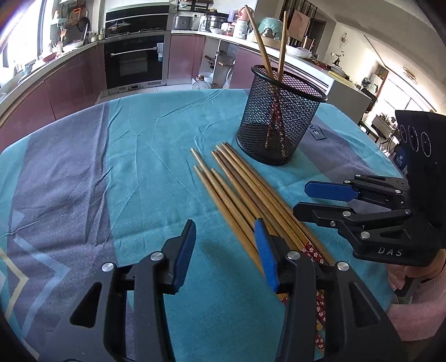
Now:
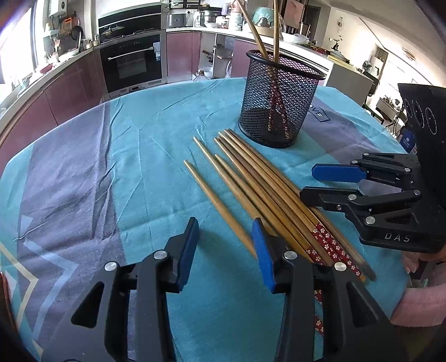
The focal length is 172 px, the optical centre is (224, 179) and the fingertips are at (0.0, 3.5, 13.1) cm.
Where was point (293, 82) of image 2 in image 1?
[294, 102]
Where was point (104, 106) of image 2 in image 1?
[103, 106]
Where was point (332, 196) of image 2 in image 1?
[326, 212]
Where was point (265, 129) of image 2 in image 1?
[262, 146]
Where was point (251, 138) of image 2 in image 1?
[248, 154]
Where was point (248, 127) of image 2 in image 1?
[245, 143]
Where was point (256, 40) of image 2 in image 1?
[261, 51]
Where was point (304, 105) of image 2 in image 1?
[303, 125]
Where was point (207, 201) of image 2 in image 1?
[201, 215]
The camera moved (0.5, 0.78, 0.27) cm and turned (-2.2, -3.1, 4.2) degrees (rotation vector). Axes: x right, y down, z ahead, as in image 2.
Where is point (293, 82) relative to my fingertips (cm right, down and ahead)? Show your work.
Same point in image 1: (294, 102)
Lens distortion: too large to triangulate
Estimated depth ~ 13.1 cm
Right of the camera ~ 6.3 cm
Down from the camera ~ -9.0 cm
Offset = (right, down, depth) - fingertips = (6.3, -9.0, 13.1) - (0.0, 3.5, 13.1) = (6.3, -12.5, 0.0) cm
Is that point where the fingertips would close? no
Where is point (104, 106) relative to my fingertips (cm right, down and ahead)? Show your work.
Same point in image 1: (103, 106)
Lens distortion: too large to triangulate
Estimated depth ~ 20.7 cm
Right of the camera ~ -19.3 cm
Down from the camera ~ -11.7 cm
Offset = (right, down, depth) - fingertips = (-19.3, -11.7, 20.7) - (0.0, 3.5, 13.1) = (-19.3, -15.2, 7.6) cm
Is that point where the fingertips would close? no
